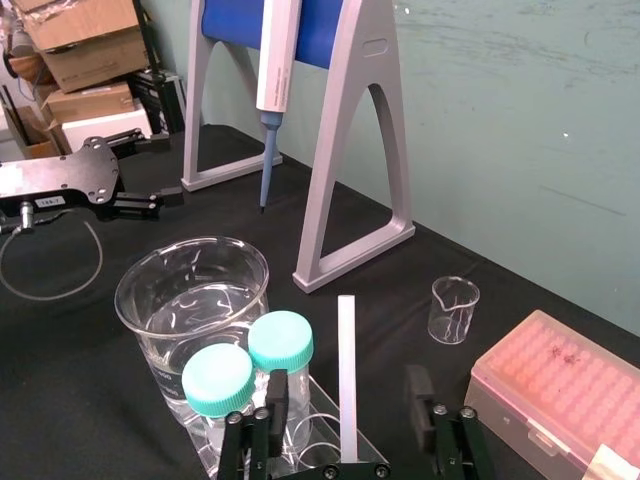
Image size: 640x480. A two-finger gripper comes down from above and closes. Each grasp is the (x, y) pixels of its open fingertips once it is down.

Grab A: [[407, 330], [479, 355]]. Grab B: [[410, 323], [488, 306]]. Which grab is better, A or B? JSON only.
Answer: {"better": "B", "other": "slips"}

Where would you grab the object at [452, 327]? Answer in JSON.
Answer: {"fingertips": [[416, 305], [484, 324]]}

